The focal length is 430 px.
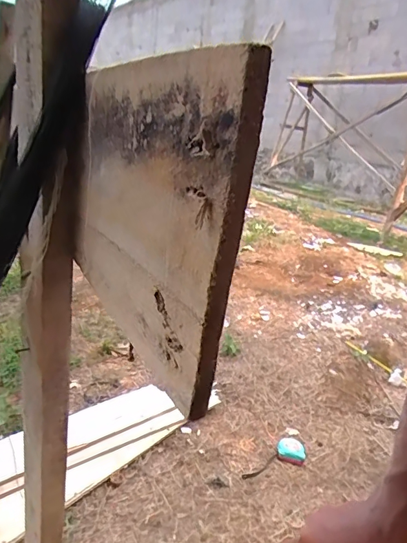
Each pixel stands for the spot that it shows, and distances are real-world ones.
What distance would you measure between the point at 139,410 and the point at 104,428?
11.8 cm

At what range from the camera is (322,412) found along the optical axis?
1.295 m

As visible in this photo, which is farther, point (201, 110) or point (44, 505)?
point (44, 505)

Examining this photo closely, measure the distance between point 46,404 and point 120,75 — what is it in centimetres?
35.8

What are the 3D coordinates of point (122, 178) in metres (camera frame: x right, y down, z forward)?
(-0.050, -0.058, 0.268)

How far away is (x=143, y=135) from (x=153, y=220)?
0.153 feet

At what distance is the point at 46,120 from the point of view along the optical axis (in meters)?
0.329

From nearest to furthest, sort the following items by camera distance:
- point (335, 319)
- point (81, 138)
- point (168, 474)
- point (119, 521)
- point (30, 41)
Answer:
point (30, 41) → point (81, 138) → point (119, 521) → point (168, 474) → point (335, 319)

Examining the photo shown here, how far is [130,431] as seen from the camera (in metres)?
1.101

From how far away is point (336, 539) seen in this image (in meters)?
0.400

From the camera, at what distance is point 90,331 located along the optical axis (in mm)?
1605

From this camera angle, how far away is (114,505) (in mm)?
908

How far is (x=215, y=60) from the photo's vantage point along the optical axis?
0.161 metres

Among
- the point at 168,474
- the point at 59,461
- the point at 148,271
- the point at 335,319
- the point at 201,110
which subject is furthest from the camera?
the point at 335,319

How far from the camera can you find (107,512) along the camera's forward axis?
2.916ft

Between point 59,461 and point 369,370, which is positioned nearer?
point 59,461

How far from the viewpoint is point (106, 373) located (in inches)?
54.43

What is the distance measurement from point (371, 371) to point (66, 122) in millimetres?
1460

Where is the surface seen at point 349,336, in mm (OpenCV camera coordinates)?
(577, 257, 1702)

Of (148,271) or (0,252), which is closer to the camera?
(148,271)

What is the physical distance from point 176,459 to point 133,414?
0.564 ft

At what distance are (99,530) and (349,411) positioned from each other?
0.825 m

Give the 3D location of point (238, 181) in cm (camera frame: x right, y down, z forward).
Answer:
(1.3, -3.4, 16.3)
